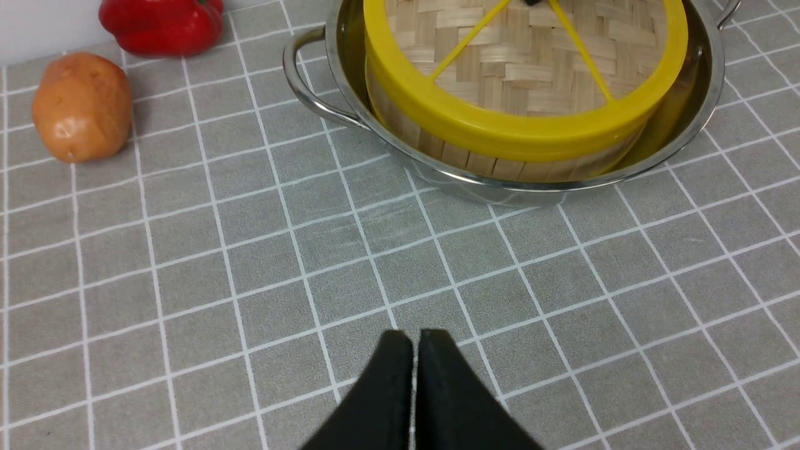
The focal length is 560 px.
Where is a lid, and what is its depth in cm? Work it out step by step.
Position in the image: (520, 79)
Opposite edges: (378, 80), (674, 80)
Apparent size = 674 - 378 = 296 px
Physical size: about 19.0 cm
Depth = focal length * physical size / apparent size = 560 * 19.0 / 296 = 35.9 cm
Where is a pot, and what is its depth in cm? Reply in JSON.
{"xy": [679, 119], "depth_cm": 38.1}
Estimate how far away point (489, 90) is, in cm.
35.0
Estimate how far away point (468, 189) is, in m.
0.37
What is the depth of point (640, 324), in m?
0.37
